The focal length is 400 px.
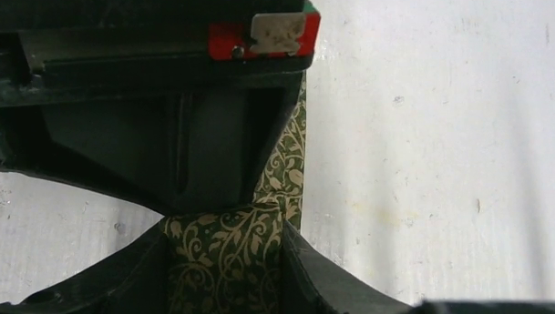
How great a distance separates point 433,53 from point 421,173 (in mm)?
58

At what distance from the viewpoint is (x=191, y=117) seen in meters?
0.09

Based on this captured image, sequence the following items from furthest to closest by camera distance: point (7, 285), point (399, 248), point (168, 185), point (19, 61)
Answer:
1. point (399, 248)
2. point (7, 285)
3. point (168, 185)
4. point (19, 61)

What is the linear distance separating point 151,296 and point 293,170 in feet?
0.24

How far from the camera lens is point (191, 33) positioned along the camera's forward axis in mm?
63

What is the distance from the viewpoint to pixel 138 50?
6.3 centimetres

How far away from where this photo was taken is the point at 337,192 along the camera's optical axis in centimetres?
16.6

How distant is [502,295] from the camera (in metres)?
0.17

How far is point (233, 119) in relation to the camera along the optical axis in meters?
0.10

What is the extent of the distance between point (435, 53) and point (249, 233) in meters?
0.13

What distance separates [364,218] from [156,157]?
97 millimetres

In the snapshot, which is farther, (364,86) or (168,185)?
(364,86)

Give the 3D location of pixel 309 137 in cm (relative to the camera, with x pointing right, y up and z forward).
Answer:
(1.3, 0.8, 16.9)

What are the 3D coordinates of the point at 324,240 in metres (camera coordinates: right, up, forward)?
(0.019, -0.034, 0.160)

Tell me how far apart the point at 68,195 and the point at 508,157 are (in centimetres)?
18.9

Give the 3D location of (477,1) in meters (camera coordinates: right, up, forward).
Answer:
(0.097, 0.075, 0.204)

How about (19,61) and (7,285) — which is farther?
(7,285)

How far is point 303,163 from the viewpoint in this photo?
150mm

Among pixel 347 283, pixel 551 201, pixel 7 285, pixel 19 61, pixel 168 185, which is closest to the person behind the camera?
pixel 19 61

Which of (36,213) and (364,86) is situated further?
(364,86)

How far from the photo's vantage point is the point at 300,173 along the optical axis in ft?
0.48

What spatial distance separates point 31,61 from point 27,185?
0.10 m

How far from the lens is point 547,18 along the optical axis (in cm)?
21.1
